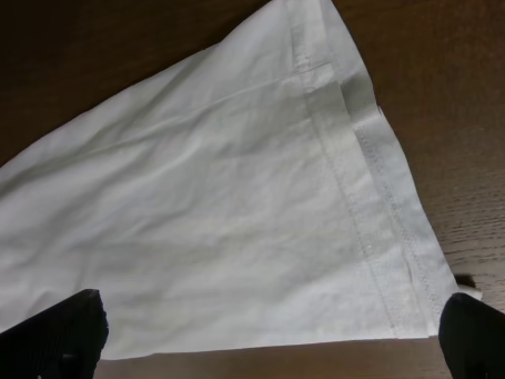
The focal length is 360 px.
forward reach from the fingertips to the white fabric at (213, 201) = 145 millimeters
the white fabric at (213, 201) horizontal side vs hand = Left
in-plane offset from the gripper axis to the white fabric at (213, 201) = Left: 42 millimeters and down: 46 millimeters
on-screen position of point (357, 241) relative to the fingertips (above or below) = Above
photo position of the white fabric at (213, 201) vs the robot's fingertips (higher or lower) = Higher
